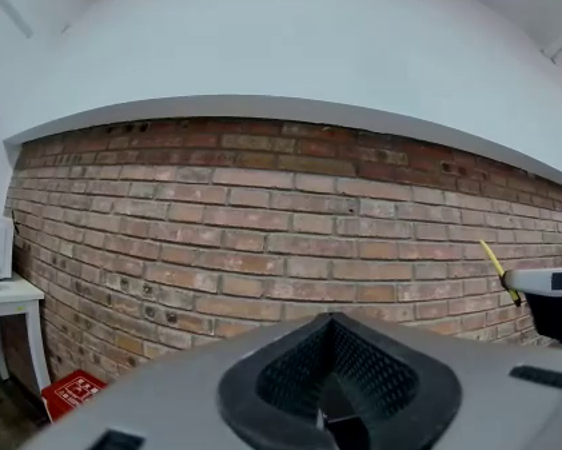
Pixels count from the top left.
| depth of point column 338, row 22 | 48.1 centimeters |
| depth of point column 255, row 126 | 59.9 centimeters |
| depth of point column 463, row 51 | 42.2 centimeters |
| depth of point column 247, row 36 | 49.8 centimeters |
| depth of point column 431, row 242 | 49.0 centimeters |
